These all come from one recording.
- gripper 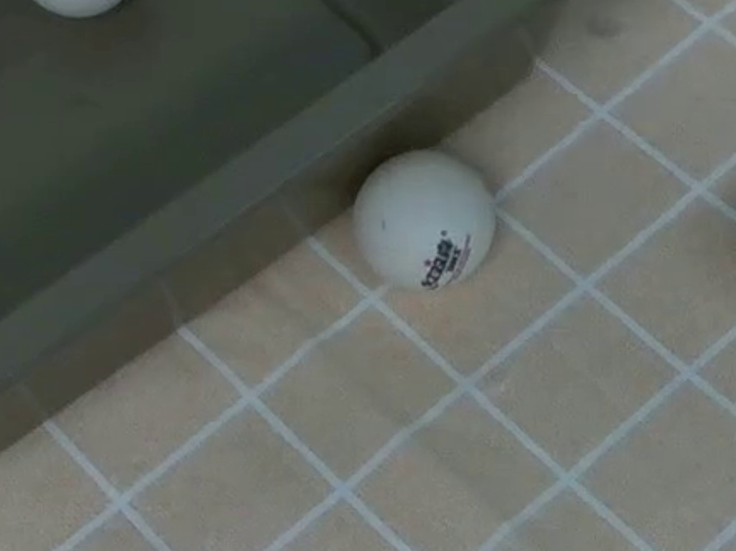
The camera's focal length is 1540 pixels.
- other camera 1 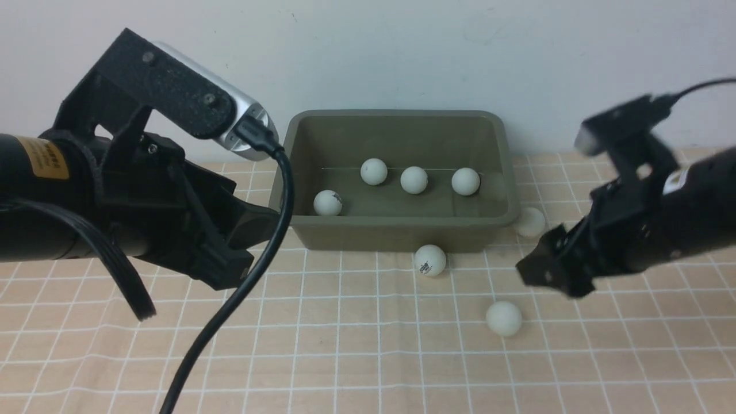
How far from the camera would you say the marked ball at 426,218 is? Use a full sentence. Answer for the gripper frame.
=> From the lens, the marked ball at 426,218 is about 42.0 cm away.
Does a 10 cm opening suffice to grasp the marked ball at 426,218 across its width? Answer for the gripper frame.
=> Yep.
